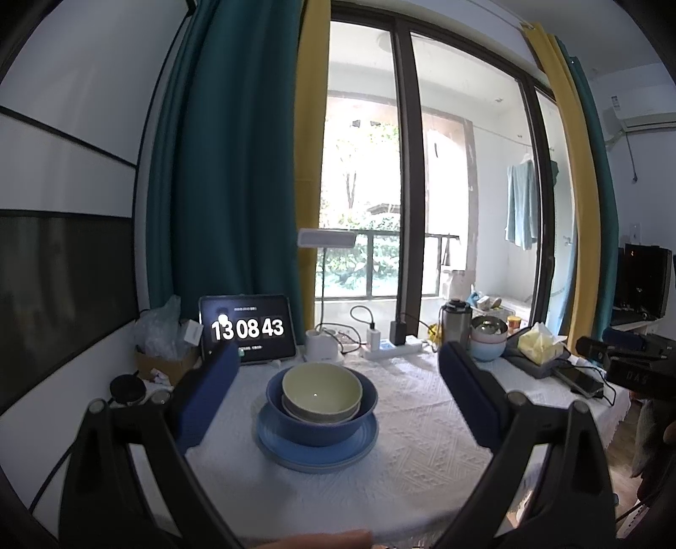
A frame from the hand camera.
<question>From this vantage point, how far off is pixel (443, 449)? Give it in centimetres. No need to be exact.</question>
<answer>roughly 32 centimetres</answer>
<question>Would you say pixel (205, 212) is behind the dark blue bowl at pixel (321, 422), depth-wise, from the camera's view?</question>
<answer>yes</answer>
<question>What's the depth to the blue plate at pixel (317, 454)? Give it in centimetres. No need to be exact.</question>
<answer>roughly 31 centimetres</answer>
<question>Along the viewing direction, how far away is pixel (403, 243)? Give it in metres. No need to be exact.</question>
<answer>roughly 0.88 metres</answer>
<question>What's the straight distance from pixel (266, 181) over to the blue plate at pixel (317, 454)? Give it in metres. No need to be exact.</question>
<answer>roughly 0.61 metres</answer>
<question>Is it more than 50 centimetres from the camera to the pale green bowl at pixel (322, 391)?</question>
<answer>no</answer>
